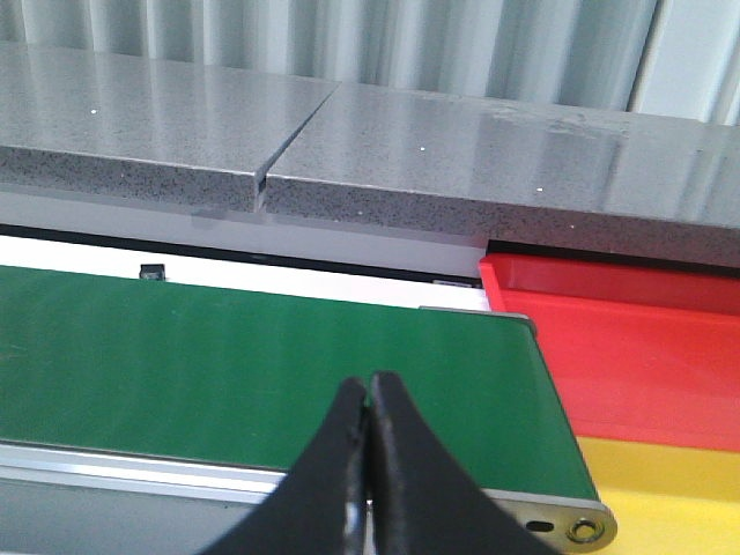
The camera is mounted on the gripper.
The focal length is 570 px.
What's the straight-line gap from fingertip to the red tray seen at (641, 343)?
About 44.5 cm.
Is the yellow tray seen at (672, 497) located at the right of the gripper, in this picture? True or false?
True.
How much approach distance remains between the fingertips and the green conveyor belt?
About 16.3 cm.
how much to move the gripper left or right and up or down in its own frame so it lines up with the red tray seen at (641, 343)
23.1 cm to the right, then 16.7 cm down.
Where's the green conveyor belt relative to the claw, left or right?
Left.
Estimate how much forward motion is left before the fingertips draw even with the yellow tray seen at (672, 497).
About 17.2 cm.
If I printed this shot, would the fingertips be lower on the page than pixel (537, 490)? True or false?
False.
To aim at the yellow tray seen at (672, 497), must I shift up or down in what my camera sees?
Down.
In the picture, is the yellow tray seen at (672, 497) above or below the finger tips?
Below.
